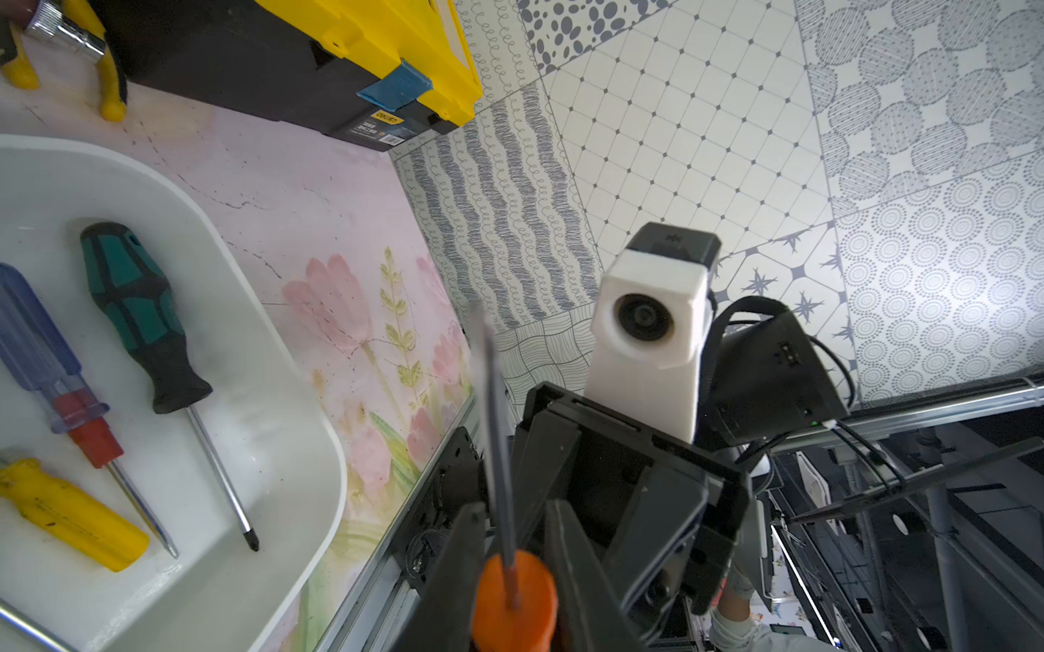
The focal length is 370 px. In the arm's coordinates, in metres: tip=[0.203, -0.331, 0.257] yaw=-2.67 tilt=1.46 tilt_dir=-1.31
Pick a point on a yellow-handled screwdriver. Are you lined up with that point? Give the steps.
Yellow-handled screwdriver: pixel (106, 526)
Where the gripper would land if it went straight down: (49, 635)
Error right in the picture ≈ -0.014 m (measured parallel to the ground, though from here the point appears right of the landing spot)
Error up in the picture ≈ 0.036 m
Picture right, in the arm's axes = (cos(yaw), sin(yaw)) = (cos(-2.67), sin(-2.67)) = (-0.891, -0.454)
Picture up, in the arm's axes = (-sin(yaw), cos(yaw)) = (0.454, -0.891)
Move = error right × picture right + error up × picture up = -0.014 × (-0.891, -0.454) + 0.036 × (0.454, -0.891) = (0.029, -0.026) m
Goal = tip + move = (0.203, -0.331) + (0.029, -0.026) = (0.232, -0.357) m
Length of the move = √(0.029² + (-0.026)²) = 0.039 m
Lined up (within 0.02 m)? 0.039 ≥ 0.02, so no
